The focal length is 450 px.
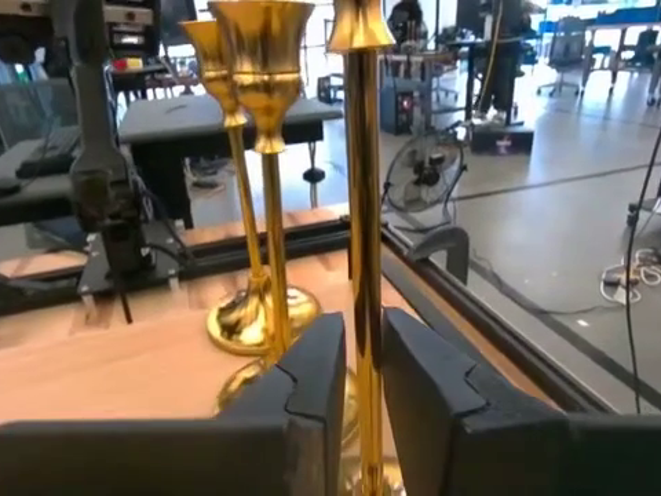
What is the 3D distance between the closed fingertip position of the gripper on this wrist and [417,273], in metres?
0.502

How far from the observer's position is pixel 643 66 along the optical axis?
184.44 inches

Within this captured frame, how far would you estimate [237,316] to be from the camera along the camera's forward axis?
0.253 m

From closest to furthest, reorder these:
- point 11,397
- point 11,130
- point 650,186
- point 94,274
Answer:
1. point 11,397
2. point 94,274
3. point 11,130
4. point 650,186

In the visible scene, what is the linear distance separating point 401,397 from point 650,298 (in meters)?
2.424

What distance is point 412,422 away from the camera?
8.1 cm

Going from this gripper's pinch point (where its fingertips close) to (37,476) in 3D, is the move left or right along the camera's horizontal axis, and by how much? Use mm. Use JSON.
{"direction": "left", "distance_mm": 32}

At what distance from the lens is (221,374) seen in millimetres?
227

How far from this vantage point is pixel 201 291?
584 millimetres

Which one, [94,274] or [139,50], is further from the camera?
[94,274]

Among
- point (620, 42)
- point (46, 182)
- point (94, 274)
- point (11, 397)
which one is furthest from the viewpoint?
point (620, 42)

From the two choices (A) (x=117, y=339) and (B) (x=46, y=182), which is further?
(B) (x=46, y=182)

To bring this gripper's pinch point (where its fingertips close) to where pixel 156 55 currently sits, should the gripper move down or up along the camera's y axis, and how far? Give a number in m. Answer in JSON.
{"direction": "up", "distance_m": 0.164}

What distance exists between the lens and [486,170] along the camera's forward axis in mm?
3819

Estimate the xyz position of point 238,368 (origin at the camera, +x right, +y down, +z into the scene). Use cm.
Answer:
(-4.8, 6.3, 23.0)

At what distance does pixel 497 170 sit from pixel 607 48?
2.236 meters

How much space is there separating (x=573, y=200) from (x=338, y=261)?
3045mm

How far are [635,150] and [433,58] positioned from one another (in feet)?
6.509

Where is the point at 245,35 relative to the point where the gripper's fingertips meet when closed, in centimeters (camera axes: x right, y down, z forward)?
(-3.4, -8.1, 1.9)

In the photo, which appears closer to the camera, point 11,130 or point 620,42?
point 11,130

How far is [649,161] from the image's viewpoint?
3658 mm

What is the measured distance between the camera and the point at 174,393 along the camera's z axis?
0.216 metres

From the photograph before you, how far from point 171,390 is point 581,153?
4.530 m

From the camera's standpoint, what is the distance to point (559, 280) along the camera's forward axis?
87.29 inches

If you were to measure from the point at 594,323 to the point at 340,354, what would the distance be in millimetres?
2147

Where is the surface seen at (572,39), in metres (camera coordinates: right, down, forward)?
(2.490, -2.149, 4.595)

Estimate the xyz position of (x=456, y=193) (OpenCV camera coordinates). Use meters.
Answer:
(0.959, -0.414, 3.410)
